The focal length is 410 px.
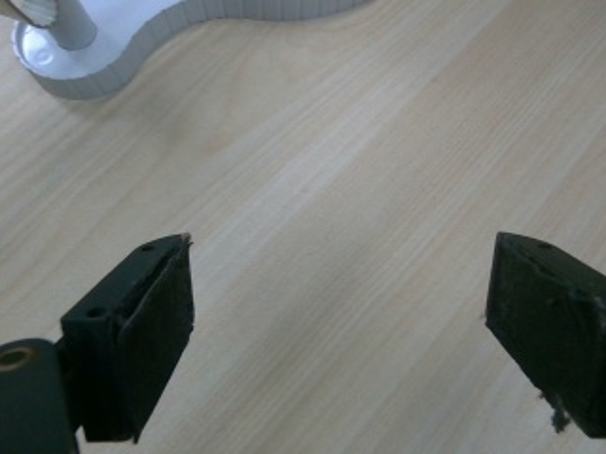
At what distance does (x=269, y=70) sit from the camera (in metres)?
0.209

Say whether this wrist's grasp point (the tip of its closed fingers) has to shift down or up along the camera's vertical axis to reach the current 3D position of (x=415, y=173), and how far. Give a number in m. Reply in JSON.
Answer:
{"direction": "up", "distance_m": 0.033}

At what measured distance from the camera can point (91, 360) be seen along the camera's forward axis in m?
0.065

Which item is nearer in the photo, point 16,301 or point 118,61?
point 16,301

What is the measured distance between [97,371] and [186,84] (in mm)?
172

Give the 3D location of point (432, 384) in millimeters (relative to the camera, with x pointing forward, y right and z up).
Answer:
(166, 53, -64)

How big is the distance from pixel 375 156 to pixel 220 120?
7.7 centimetres

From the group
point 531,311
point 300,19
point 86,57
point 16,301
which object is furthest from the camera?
point 300,19

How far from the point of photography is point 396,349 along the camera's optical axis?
170 millimetres

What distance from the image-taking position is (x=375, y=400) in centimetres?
16.4

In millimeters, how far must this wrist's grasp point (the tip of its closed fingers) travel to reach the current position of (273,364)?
77

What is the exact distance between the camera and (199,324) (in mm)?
173

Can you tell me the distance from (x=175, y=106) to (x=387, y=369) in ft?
0.514

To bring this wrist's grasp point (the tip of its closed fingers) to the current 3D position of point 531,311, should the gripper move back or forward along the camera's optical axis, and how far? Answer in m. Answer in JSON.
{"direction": "back", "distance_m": 0.033}

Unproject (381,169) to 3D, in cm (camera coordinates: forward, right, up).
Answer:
(19.3, 3.7, 2.7)

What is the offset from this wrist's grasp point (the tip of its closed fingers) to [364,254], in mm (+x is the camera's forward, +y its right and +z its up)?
(68, 16, -5)

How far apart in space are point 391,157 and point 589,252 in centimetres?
9.9

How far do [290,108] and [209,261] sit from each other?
0.084 metres

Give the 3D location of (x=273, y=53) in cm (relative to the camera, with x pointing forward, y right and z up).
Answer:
(21.2, -1.5, 8.9)

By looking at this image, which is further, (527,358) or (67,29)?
(67,29)

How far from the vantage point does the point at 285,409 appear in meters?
0.163

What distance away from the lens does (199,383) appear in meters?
0.166

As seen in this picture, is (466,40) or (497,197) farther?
(466,40)

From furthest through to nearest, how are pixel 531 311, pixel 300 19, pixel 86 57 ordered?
pixel 300 19 → pixel 86 57 → pixel 531 311

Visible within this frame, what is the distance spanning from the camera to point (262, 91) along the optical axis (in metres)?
0.205

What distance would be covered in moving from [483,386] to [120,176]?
0.602 ft

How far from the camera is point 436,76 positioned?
20.8 cm
